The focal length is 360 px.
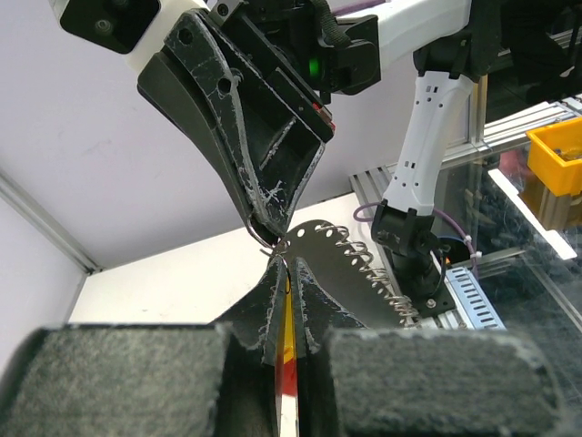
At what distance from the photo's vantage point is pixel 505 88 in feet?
6.78

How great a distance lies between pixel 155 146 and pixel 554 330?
0.75m

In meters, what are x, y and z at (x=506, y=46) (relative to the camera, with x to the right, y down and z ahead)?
(1.137, -0.923, 1.859)

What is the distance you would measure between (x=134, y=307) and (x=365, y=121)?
0.64m

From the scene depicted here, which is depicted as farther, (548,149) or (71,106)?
(71,106)

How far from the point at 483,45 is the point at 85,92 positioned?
0.65m

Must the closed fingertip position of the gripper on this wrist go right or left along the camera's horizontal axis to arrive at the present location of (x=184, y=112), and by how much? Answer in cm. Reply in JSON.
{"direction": "left", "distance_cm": 5.7}

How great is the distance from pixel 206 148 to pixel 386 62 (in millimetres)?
240

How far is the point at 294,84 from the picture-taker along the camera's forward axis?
0.20 m

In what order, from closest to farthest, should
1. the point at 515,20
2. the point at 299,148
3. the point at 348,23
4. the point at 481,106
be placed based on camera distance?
1. the point at 299,148
2. the point at 348,23
3. the point at 481,106
4. the point at 515,20

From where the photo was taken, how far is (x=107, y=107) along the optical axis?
0.67 m

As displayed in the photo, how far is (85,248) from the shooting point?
91.4 cm

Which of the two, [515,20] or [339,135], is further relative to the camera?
[515,20]

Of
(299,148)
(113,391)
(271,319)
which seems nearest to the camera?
(113,391)

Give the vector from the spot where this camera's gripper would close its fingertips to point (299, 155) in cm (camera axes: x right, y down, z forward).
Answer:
(0.5, -5.6, 5.5)

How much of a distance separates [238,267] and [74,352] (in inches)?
28.81

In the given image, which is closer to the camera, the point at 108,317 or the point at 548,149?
the point at 548,149

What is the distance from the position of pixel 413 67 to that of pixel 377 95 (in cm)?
8.2

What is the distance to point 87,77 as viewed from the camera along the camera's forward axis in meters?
0.63

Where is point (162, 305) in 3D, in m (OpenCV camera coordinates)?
(-0.270, 0.174, 0.743)

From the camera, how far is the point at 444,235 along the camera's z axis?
0.65 m

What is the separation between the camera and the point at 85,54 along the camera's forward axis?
0.61 m

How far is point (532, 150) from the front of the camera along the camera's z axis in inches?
26.12

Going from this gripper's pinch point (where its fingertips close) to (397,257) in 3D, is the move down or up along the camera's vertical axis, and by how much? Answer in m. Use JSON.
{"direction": "down", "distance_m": 0.038}

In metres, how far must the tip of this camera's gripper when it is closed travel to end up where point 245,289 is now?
0.57

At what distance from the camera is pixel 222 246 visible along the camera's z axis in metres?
0.82

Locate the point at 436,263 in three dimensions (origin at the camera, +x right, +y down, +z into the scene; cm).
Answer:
(24.6, 7.0, 60.3)
